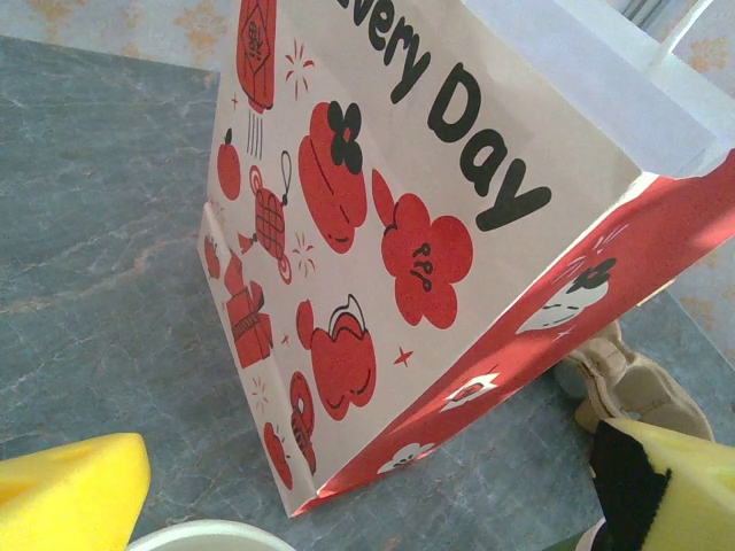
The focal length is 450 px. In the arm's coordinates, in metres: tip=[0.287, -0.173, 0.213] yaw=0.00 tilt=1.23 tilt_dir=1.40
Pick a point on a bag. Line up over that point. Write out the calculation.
Bag: at (440, 206)
Where the gripper would land: (271, 530)
Error right in the image: about 0.012 m
Error up in the image: about 0.058 m
Image right, in the arm's axes = (cos(yaw), sin(yaw)) = (cos(0.00), sin(0.00)) = (1.000, 0.000)
Image up, in the arm's axes = (-sin(yaw), cos(yaw)) = (0.000, 1.000)
Move = error right * image right + error up * image up = 0.012 * (1.000, 0.000) + 0.058 * (0.000, 1.000) = (0.012, 0.058) m
Target = tip + move = (0.287, -0.173) + (0.012, 0.058) = (0.299, -0.115) m
Length of the move = sqrt(0.012^2 + 0.058^2) = 0.059 m
Lined up before moving (within 0.02 m)? 0.059 >= 0.02, so no
